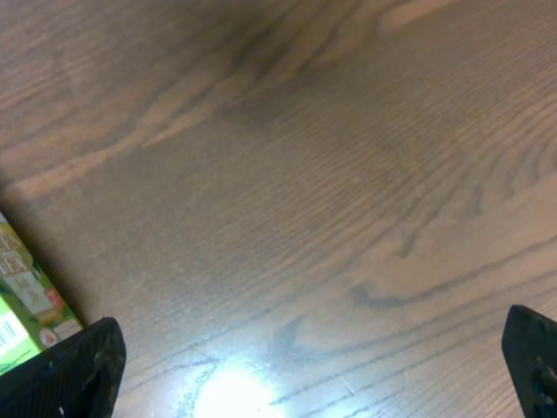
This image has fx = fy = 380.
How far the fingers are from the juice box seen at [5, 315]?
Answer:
23.8 centimetres
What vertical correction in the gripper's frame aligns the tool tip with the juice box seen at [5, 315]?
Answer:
8.9 centimetres down
